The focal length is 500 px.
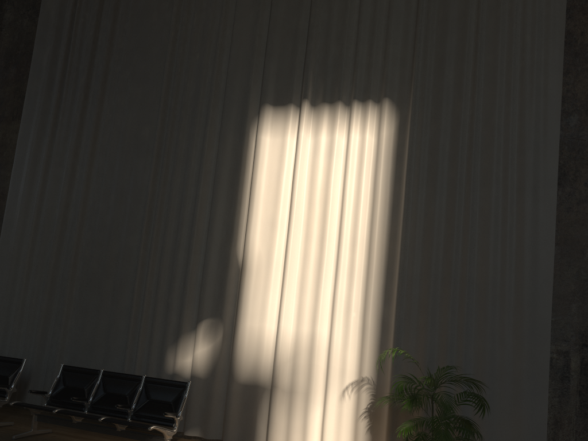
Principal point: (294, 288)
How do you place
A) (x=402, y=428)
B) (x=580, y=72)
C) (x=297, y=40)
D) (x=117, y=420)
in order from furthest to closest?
1. (x=297, y=40)
2. (x=580, y=72)
3. (x=117, y=420)
4. (x=402, y=428)

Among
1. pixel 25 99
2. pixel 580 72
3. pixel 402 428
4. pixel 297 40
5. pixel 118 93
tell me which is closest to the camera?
pixel 402 428

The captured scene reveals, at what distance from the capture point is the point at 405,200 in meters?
5.84

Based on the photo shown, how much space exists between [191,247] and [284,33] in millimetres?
3108

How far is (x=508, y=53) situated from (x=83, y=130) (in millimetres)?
5952

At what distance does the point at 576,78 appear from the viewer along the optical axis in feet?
18.6

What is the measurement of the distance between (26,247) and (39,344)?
1.48m

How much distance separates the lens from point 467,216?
18.5 feet

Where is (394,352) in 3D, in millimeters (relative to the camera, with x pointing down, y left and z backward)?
(641, -1001, -5042)

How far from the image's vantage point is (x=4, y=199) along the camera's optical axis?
8.12m

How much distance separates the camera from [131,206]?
7111 mm

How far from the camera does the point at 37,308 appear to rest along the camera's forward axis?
7.44 m

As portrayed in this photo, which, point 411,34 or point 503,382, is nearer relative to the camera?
point 503,382

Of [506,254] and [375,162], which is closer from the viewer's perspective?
[506,254]

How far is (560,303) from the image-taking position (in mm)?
5426

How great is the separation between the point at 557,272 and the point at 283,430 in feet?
11.8

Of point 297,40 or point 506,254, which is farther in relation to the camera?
point 297,40

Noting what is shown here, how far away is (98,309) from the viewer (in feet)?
23.2

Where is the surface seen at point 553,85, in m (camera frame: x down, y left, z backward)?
(-2.26, -2.88, -5.60)

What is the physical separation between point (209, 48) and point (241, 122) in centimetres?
127

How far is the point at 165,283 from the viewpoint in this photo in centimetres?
681

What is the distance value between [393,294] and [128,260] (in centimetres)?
367

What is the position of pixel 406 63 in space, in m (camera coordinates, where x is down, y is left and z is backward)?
(-2.75, -1.37, -6.16)
